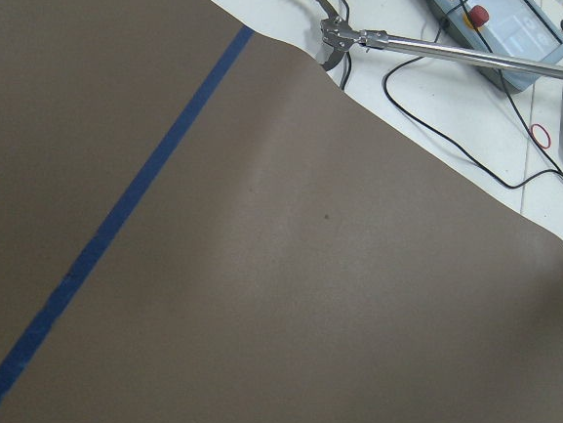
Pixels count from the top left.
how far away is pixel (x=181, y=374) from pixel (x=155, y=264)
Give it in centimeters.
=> roughly 6.3 centimeters
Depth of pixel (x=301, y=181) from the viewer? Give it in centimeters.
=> roughly 32.9 centimeters
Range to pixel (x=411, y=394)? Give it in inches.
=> roughly 11.9 inches
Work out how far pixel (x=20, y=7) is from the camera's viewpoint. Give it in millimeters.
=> roughly 285 millimeters
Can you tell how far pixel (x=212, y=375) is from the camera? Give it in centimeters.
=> roughly 25.1 centimeters
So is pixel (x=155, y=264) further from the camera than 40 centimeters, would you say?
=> no
